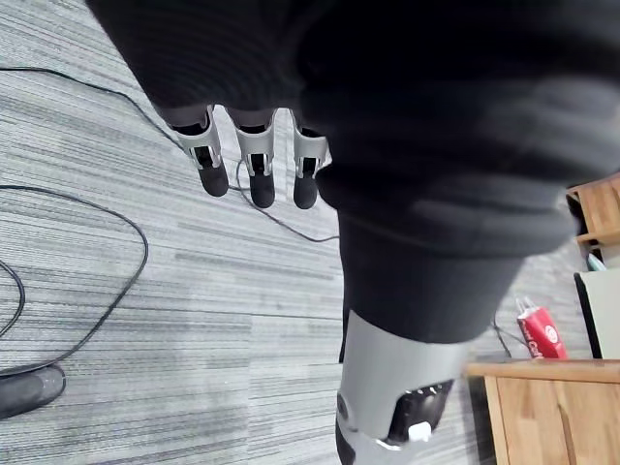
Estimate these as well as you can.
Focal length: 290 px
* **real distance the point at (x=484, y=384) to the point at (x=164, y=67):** 53.1 inches
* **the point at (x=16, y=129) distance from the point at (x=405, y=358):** 29.9 inches
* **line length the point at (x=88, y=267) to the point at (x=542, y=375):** 49.4 inches
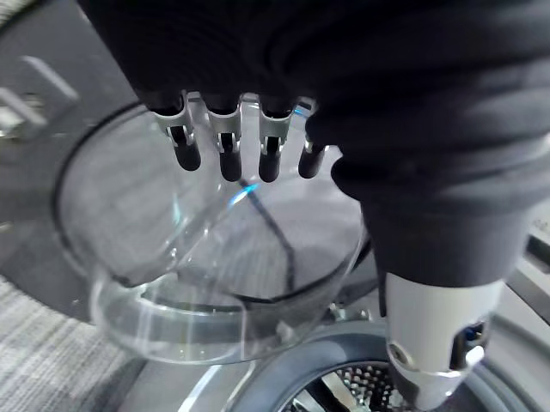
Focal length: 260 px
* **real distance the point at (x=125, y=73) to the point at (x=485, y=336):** 4.4 inches
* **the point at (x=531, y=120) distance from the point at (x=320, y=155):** 4.7 inches
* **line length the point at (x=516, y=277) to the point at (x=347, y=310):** 7.1 inches
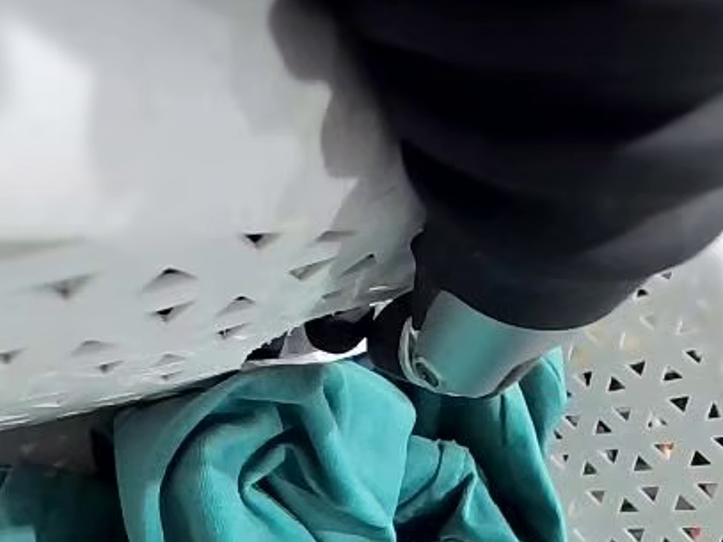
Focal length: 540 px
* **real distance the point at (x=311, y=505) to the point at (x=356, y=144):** 3.6 inches
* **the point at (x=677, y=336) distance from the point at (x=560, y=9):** 7.4 inches
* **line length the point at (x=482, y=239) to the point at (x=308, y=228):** 0.8 inches
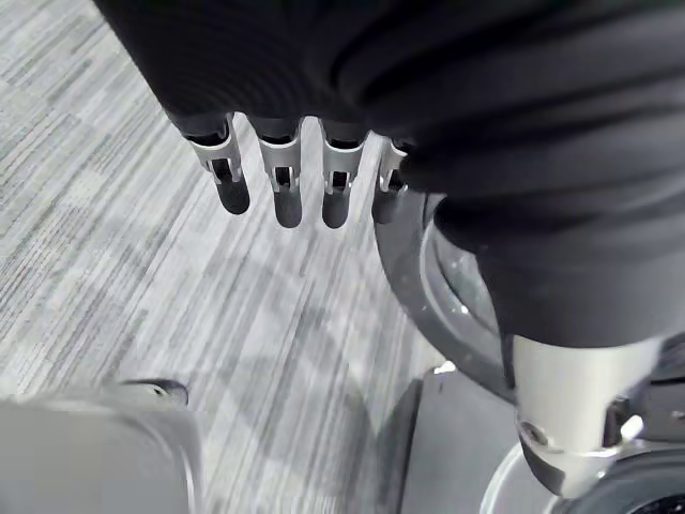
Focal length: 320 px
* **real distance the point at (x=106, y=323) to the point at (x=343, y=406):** 15.8 inches
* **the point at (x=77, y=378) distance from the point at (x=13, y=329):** 4.2 inches
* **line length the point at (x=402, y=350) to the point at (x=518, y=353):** 22.7 inches
